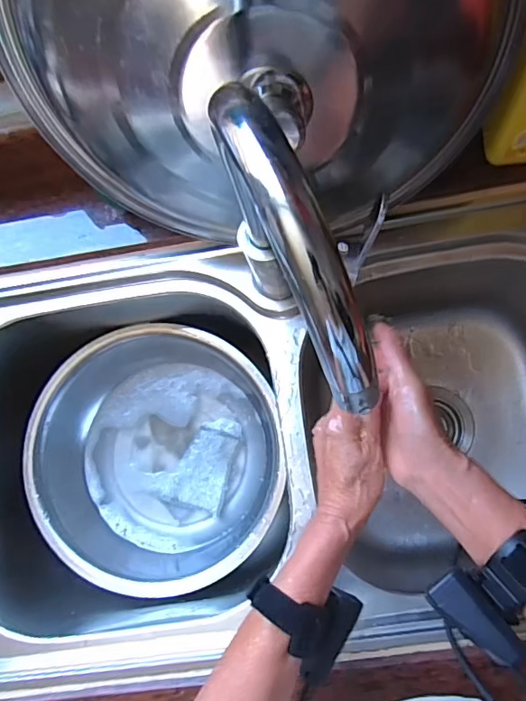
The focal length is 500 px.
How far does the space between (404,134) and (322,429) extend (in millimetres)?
256

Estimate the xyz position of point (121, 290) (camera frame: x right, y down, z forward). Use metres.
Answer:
(-0.152, -0.062, 0.580)

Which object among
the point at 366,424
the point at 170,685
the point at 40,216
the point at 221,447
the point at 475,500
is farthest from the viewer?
the point at 221,447

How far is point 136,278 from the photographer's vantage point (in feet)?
1.863

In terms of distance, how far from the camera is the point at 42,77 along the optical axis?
0.371 metres

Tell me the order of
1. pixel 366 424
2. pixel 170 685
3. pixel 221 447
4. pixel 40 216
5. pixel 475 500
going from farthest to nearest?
pixel 221 447
pixel 40 216
pixel 170 685
pixel 366 424
pixel 475 500

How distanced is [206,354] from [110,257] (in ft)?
0.575

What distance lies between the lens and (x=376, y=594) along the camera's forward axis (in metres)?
0.464

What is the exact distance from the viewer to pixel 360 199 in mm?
483

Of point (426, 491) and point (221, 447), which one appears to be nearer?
point (426, 491)

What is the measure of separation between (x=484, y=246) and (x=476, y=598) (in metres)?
0.340

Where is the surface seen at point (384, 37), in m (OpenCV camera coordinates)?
(0.087, -0.216, 0.370)

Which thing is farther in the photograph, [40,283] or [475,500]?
[40,283]

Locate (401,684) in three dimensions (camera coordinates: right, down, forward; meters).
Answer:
(0.125, 0.302, 0.418)

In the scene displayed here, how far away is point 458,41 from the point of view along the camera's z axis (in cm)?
36.4

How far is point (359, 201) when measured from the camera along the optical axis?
48.5 centimetres

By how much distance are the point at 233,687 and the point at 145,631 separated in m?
0.217

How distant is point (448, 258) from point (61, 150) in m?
0.365

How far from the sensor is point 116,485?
0.704 metres

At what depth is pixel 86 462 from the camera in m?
0.701

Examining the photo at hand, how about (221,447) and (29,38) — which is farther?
(221,447)

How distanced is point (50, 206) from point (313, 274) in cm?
45.4

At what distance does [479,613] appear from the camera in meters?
0.319
